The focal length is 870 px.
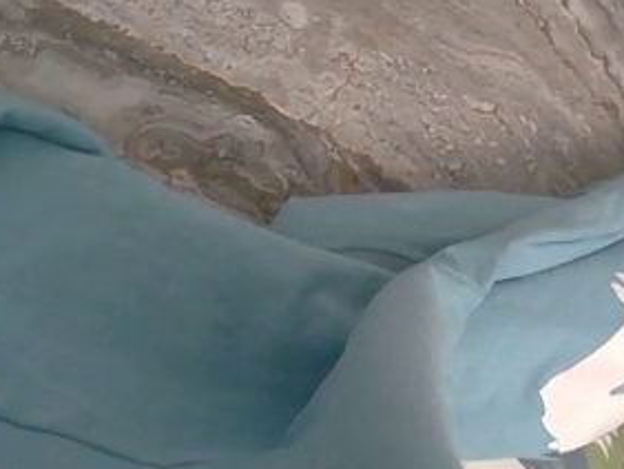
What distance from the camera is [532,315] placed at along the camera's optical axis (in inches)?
10.94

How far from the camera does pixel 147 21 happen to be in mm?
306

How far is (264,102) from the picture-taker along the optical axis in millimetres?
317

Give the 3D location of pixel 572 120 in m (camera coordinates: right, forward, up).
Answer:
(0.112, 0.372, 0.049)

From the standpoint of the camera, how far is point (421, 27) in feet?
1.146

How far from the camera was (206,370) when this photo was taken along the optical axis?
270mm

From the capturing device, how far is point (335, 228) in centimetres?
30.4

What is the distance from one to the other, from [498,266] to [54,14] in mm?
163

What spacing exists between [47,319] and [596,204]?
7.44 inches

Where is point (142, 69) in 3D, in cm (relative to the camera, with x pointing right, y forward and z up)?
(-5.5, 30.2, 5.3)

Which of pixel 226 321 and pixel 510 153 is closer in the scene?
pixel 226 321

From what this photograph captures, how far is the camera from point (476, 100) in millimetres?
354

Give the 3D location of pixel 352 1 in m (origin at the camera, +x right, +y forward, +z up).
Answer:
(0.016, 0.339, 0.087)

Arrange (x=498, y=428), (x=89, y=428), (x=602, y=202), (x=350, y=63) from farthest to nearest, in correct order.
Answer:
(x=350, y=63)
(x=602, y=202)
(x=498, y=428)
(x=89, y=428)

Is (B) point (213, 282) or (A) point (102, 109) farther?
(A) point (102, 109)

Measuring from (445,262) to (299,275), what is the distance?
0.046 m

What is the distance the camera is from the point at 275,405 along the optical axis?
0.273 m

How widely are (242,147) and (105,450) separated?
0.374 ft

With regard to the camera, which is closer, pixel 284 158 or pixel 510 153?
pixel 284 158

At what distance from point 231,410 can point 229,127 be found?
9.9 cm

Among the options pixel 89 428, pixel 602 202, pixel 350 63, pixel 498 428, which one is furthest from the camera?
pixel 350 63

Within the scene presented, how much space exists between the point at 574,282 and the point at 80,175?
161 mm

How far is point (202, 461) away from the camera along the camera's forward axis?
0.853 ft
